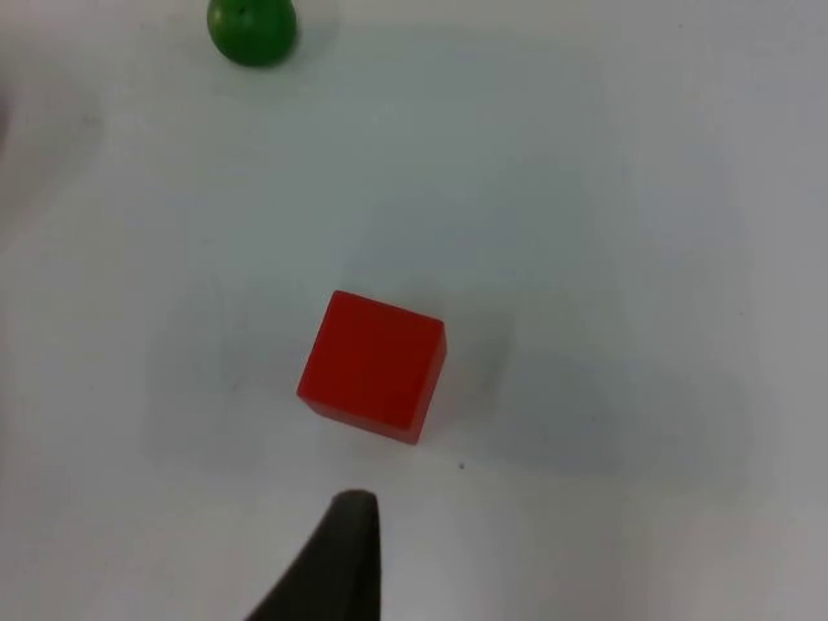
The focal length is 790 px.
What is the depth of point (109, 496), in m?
0.364
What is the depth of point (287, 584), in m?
0.088
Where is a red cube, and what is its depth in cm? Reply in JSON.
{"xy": [375, 362], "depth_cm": 32.4}
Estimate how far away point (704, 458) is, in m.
0.354
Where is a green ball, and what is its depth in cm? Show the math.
Location: (251, 31)
Endpoints: (210, 33), (296, 33)
Size in pixels = 296 − 210 = 86 px
Real size ≈ 4.4 cm
Distance = focal length × real size ÷ size in pixels = 790 × 4.4 ÷ 86 = 40.4 cm
